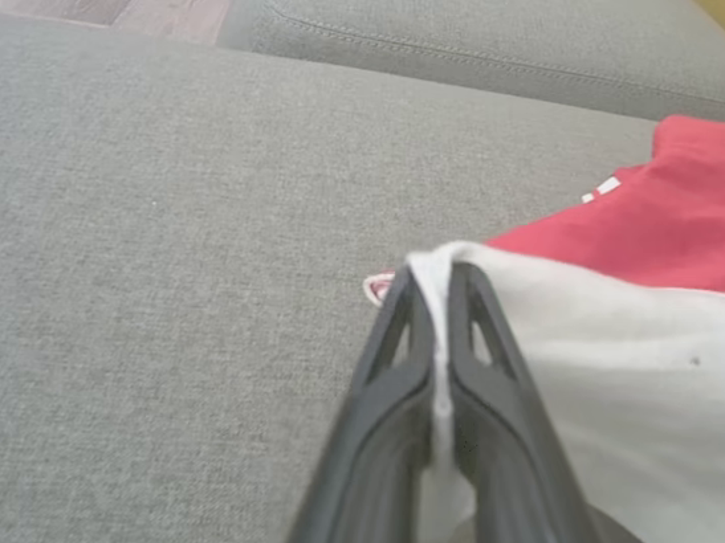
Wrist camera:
Tell me how far into the scene the spot at 24,213 sits, measured from the camera.
(1) 17 cm
(2) 25 cm
(3) 35 cm
(2) 25 cm
Tell me how far into the scene the spot at 684,482 sits, measured from the camera.
(1) 8 cm
(2) 40 cm
(3) 13 cm
(4) 23 cm
(3) 13 cm
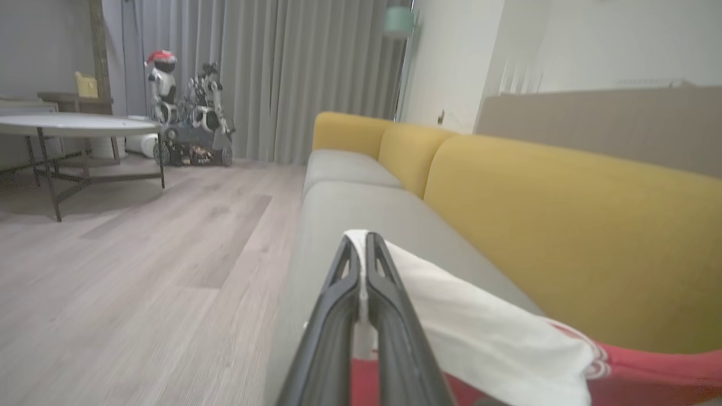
Tell me how far into the scene the spot at 518,24 sits, measured from the camera.
(1) 40 cm
(2) 78 cm
(3) 152 cm
(3) 152 cm
Tell me how far into the scene the spot at 516,241 sits, measured from the camera.
(1) 166 cm
(2) 77 cm
(2) 77 cm
